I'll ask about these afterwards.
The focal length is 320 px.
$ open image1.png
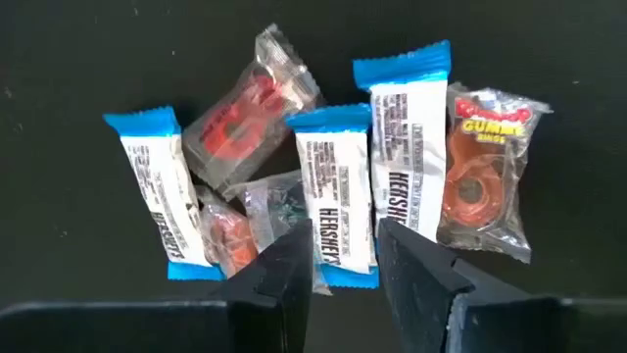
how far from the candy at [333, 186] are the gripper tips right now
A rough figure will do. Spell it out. Two centimetres
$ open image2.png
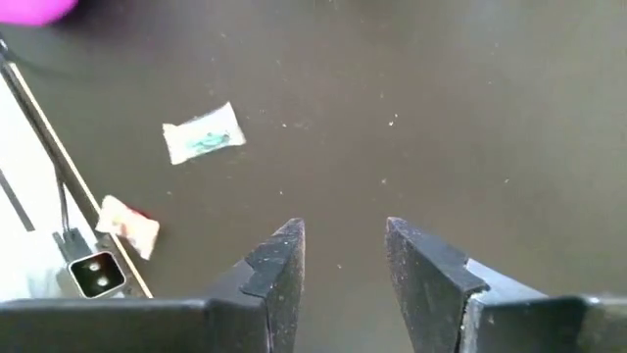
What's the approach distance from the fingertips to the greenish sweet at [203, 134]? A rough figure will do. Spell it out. Twenty centimetres
